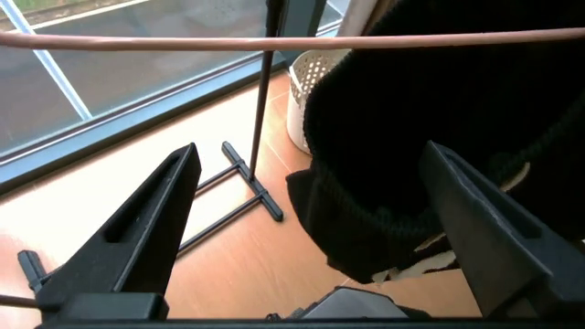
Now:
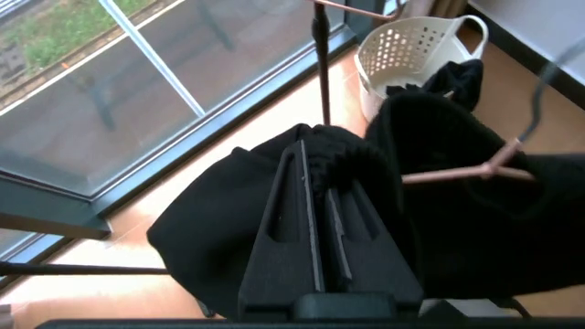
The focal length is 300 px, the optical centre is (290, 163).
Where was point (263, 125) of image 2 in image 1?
[180, 133]
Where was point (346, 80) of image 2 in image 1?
[273, 100]
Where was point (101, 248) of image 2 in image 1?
out of view
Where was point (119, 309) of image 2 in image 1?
out of view
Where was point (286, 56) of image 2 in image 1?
[213, 67]
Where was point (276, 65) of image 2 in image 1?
[201, 74]
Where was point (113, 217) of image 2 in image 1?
out of view
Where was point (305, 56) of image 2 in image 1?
[234, 70]
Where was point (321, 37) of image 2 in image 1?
[275, 5]
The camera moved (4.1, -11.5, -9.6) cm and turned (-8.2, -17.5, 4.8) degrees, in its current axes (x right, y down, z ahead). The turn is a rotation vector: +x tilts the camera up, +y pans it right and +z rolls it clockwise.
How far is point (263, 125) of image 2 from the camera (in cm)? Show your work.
In image 1: (180, 133)
Lens distortion: small
Corrected for the turn = (180, 133) rotated by (8.2, 17.5, -4.8) degrees = (271, 97)
Disparity in y = 97 - 125 = -28 px
Pixels from centre = 97 - 163 = -66 px
Depth = (focal length · move down - pixels from centre · move ahead) / disparity = (300 · (-11.5) - (-66) · (-9.6)) / (-28) = (-3450 - 633.6) / (-28) = -4083.6 / (-28) = 145.8 cm
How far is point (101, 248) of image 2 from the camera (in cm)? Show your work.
In image 1: out of view, so can't triangulate
Depth ≈ 136.2 cm
